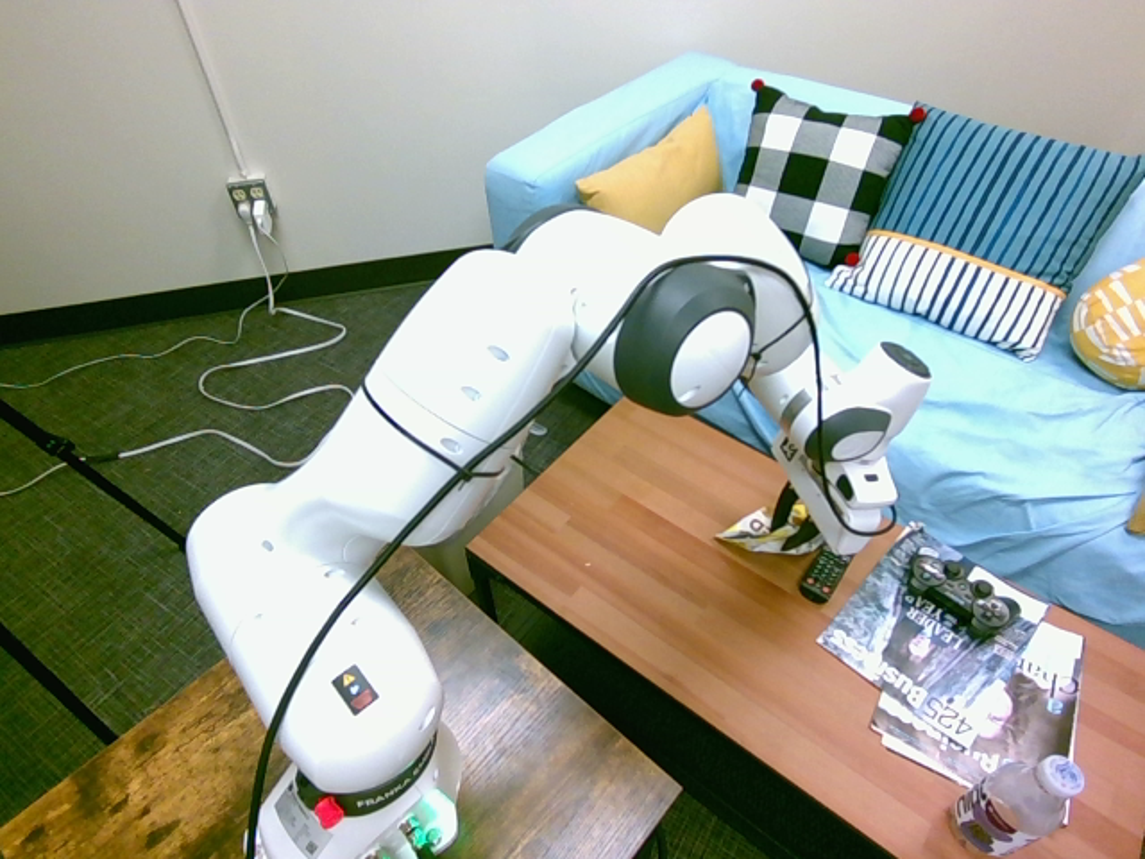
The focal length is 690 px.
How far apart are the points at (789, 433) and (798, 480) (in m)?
0.185
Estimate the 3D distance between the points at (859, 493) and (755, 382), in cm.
18.5
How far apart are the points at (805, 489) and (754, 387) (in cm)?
19.9
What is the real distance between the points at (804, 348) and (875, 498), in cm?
33.4
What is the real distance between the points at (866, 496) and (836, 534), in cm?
7.4
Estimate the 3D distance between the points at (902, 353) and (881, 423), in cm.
8.8
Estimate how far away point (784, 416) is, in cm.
79.4
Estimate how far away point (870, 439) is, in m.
0.774
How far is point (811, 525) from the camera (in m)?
0.942
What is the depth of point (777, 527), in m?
1.027
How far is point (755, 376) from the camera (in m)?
0.621
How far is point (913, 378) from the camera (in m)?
0.768
